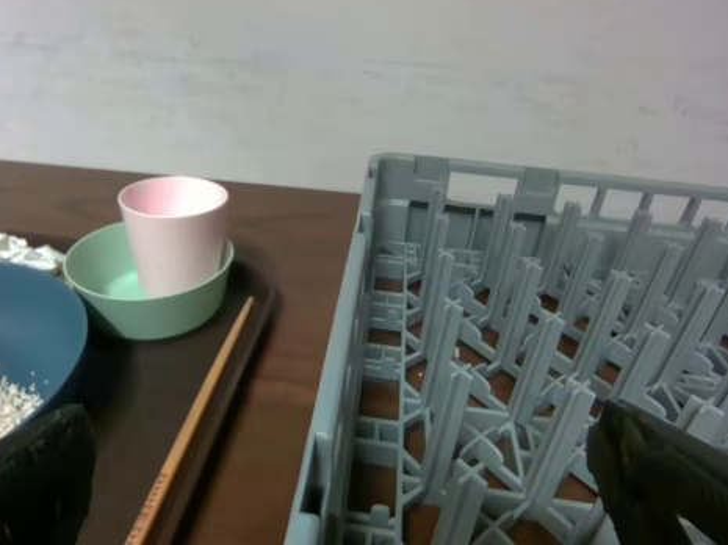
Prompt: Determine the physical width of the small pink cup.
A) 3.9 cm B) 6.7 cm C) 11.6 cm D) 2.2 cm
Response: B

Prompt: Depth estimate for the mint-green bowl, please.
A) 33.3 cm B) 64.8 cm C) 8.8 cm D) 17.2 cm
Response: A

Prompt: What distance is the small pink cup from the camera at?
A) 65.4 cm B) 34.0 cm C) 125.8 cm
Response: B

